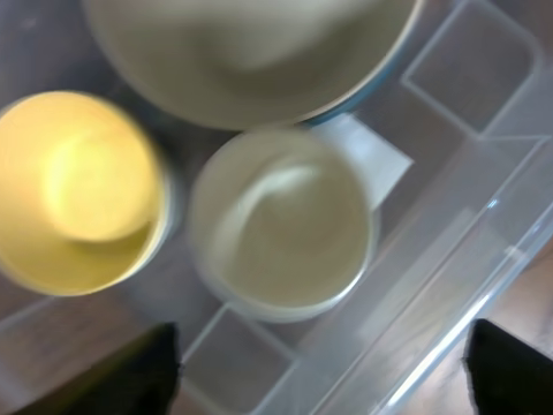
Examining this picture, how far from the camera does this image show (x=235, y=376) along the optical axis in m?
0.295

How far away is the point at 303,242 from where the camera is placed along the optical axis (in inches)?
6.33

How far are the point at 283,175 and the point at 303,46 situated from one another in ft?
0.439

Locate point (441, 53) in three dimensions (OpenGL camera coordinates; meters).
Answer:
(0.117, 0.109, -0.253)

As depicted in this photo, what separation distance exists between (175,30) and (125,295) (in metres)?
0.201

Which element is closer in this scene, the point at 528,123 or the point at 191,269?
the point at 528,123

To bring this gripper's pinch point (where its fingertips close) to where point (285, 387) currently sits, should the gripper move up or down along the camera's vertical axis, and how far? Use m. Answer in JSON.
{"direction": "down", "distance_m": 0.105}

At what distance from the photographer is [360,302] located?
274 mm

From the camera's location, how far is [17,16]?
312 mm

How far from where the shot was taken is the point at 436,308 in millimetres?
263

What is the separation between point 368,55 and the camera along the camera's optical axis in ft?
0.640

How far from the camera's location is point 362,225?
149 mm

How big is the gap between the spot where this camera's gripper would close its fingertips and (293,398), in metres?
0.224

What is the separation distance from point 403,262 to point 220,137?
0.537ft

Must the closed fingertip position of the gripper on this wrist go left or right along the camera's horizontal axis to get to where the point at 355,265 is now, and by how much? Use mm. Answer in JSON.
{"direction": "right", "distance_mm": 23}

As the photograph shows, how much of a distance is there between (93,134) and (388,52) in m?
0.200

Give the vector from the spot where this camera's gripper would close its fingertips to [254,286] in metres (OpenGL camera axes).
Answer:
(-0.018, 0.000, -0.067)

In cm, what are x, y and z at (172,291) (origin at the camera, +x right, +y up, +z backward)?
(-8.0, -6.5, -30.1)

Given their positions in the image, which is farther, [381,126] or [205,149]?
[205,149]

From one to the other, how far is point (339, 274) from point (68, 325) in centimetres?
26.4

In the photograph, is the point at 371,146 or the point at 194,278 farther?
the point at 194,278

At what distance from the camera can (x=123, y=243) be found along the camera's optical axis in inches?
10.99

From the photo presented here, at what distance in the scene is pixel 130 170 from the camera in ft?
0.894

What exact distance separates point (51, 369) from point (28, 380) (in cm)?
2.3

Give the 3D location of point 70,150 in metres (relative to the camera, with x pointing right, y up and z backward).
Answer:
(-0.140, 0.039, -0.270)
